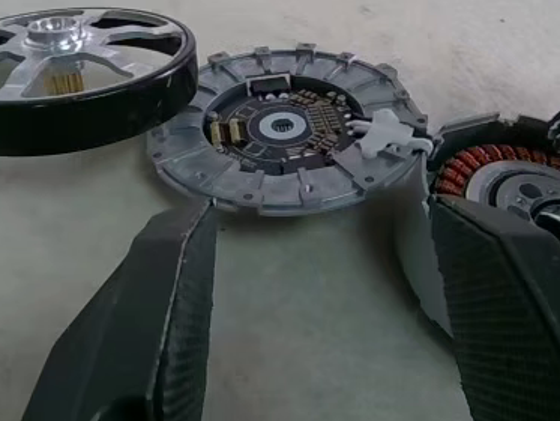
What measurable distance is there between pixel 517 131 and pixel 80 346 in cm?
16.7

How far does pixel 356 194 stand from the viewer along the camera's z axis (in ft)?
0.558

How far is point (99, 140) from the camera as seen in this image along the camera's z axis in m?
0.153

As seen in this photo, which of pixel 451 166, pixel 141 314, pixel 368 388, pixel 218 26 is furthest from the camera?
pixel 218 26

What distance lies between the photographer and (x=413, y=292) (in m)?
0.177

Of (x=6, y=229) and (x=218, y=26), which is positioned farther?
(x=218, y=26)

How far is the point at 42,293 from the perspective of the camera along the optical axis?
0.149 meters

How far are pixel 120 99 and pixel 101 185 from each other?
39 mm

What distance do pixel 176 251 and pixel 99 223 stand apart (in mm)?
98

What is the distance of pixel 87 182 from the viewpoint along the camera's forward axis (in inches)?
7.04

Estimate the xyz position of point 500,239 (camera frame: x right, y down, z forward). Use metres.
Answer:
(0.029, 0.004, 0.079)

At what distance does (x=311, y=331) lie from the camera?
161 millimetres

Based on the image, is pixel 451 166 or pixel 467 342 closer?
pixel 467 342

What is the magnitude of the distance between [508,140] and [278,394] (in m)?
0.112

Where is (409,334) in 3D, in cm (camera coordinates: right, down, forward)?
(3.5, 3.4, 16.7)

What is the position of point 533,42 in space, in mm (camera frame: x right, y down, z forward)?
(138, -91, 320)

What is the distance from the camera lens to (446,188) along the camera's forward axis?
0.603ft

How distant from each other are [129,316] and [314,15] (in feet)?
0.800

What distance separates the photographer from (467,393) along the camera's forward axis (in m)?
0.098

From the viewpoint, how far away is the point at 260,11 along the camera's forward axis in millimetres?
276

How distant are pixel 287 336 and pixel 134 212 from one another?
0.058m

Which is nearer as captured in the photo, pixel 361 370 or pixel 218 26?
pixel 361 370

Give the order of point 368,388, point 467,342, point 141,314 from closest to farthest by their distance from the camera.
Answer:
point 141,314, point 467,342, point 368,388
